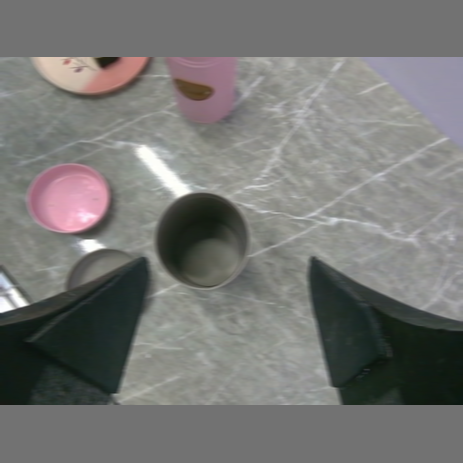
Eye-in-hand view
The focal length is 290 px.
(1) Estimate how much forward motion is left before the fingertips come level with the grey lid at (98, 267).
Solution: 149 millimetres
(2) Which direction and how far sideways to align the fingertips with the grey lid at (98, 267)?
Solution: left: 208 millimetres
